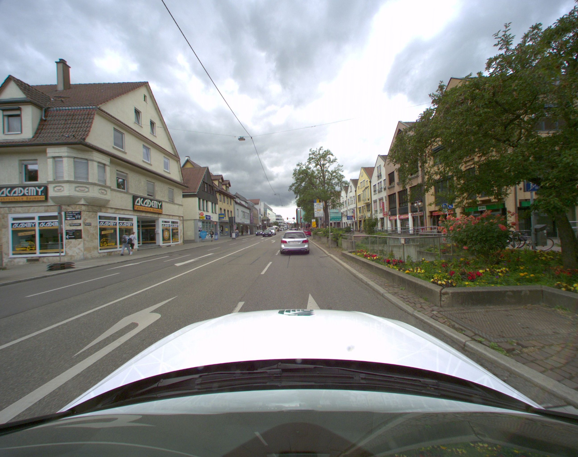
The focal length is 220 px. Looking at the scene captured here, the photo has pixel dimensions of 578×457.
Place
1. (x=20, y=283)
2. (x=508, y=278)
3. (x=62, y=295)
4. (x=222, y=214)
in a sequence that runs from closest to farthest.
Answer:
1. (x=508, y=278)
2. (x=62, y=295)
3. (x=20, y=283)
4. (x=222, y=214)

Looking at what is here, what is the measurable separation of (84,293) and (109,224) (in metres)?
12.7

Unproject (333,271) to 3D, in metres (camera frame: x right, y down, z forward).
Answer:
(1.45, 1.57, 7.74)

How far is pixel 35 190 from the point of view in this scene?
13552 millimetres

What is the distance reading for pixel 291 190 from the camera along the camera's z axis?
140 ft

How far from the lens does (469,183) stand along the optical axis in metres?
4.94

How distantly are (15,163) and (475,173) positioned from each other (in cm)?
2375

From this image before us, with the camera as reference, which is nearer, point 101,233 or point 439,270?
point 439,270

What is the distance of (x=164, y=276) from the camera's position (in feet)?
24.8

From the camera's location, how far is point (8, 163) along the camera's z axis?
13709 mm

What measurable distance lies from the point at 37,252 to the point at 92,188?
5150 mm

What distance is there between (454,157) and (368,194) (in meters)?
48.9

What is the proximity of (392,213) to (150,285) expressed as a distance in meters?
34.4

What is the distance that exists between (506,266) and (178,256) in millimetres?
15366

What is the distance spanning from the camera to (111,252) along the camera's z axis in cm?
1572

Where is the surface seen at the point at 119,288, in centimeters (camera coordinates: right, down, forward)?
(-486, 168, 606)

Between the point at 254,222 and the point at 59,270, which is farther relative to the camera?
the point at 254,222

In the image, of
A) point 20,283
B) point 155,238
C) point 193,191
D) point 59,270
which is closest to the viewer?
point 20,283

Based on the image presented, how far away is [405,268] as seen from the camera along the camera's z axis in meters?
6.20

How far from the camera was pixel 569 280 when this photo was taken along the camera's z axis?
3.96 metres

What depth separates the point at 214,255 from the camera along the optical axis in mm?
13340

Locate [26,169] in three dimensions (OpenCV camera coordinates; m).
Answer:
(-17.33, -3.69, 14.05)
